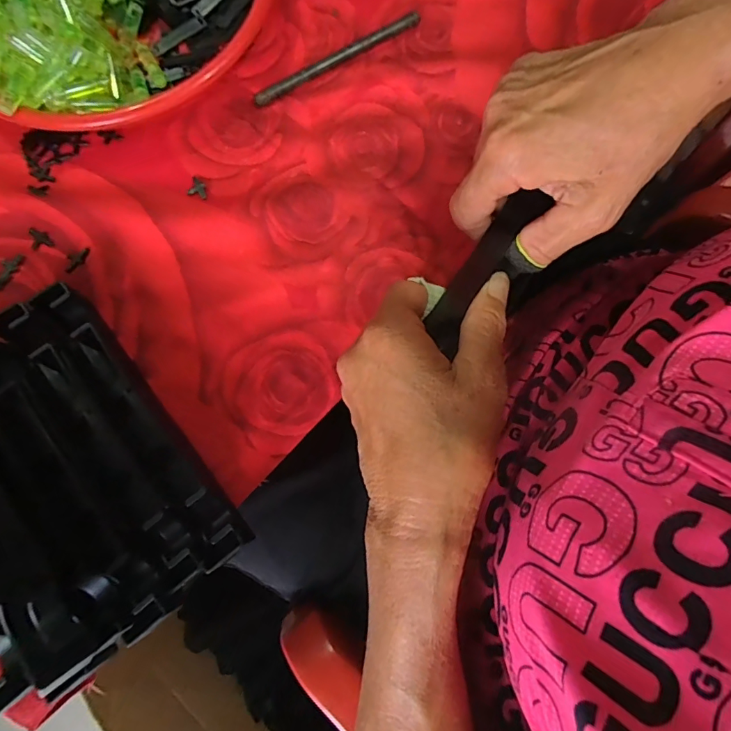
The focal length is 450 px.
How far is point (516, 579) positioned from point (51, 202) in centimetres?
37.3

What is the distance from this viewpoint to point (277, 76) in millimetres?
343

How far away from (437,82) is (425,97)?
0.51 inches

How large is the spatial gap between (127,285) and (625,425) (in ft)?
0.997

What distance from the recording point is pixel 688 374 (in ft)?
0.583

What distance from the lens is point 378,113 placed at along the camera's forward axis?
1.082 ft

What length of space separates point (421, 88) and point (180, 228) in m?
0.200

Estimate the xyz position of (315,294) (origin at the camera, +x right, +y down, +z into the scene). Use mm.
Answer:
(-34, -47, 304)

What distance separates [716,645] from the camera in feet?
0.433

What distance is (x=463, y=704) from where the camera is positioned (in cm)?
19.3

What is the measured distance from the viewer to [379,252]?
0.306m

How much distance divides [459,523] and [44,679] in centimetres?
20.1

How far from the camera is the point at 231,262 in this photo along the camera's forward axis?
0.309 m

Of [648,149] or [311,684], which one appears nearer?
[648,149]

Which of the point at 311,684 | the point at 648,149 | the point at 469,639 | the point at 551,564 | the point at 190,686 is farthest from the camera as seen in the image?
the point at 190,686

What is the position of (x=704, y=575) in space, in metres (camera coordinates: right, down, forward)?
(0.107, 0.066, 0.143)

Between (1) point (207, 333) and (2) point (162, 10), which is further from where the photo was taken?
(2) point (162, 10)

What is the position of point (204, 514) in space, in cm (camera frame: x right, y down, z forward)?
(-9.4, 8.7, 26.3)

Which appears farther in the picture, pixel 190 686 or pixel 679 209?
pixel 190 686

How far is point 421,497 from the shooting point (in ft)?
0.588

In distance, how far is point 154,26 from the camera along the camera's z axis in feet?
1.144

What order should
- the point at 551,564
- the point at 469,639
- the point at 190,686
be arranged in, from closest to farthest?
1. the point at 551,564
2. the point at 469,639
3. the point at 190,686

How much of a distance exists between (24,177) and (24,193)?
0.018 meters
